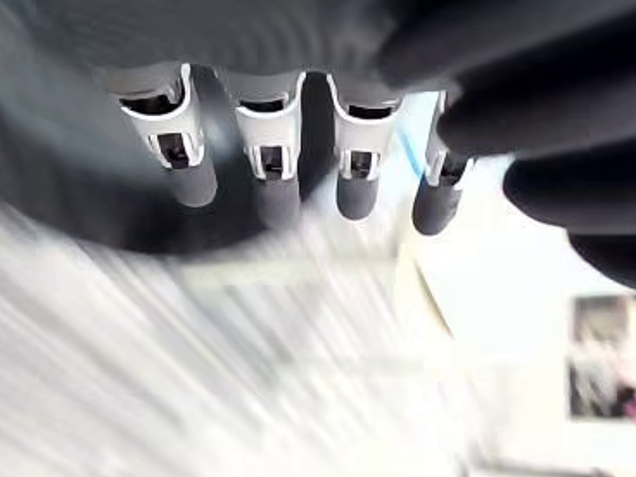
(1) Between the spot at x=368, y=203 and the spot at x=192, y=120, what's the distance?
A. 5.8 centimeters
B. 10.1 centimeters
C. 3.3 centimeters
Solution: A
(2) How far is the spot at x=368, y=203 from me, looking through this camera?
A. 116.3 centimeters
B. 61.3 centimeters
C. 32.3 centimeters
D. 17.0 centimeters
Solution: D
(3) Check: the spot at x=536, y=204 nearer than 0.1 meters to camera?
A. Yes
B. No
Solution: A
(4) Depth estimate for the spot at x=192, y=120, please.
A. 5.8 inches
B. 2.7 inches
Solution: A
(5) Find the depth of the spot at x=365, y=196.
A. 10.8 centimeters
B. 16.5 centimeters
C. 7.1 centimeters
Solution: B
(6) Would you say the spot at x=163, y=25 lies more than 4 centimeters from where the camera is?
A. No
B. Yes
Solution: B
